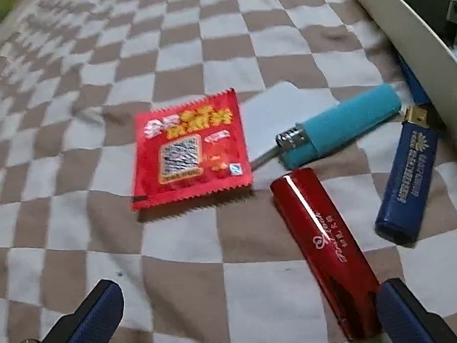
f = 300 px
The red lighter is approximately 1 in in width.
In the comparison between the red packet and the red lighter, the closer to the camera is the red lighter.
